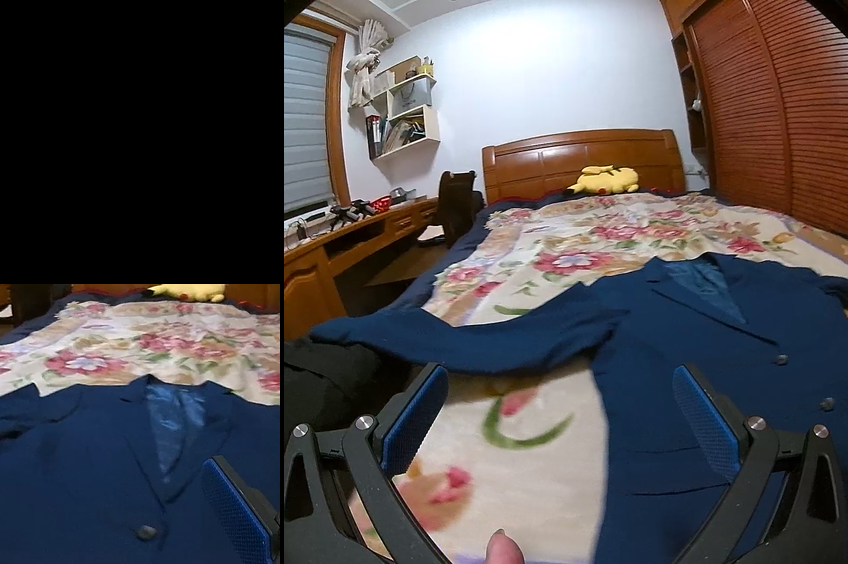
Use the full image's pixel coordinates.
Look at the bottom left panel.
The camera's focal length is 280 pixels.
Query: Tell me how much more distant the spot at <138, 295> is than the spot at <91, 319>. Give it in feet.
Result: Roughly 0.9 ft.
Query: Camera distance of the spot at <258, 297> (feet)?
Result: The spot at <258, 297> sits about 5.5 ft away.
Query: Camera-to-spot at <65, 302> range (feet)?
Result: 5.3 ft from the camera.
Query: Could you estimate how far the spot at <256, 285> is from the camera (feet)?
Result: Roughly 5.4 ft.
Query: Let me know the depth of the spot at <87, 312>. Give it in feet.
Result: Looks like 4.8 ft.
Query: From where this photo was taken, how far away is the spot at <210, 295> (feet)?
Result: Somewhere near 5.2 ft.
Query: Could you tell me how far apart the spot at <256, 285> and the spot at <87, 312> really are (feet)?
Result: ~3.8 ft
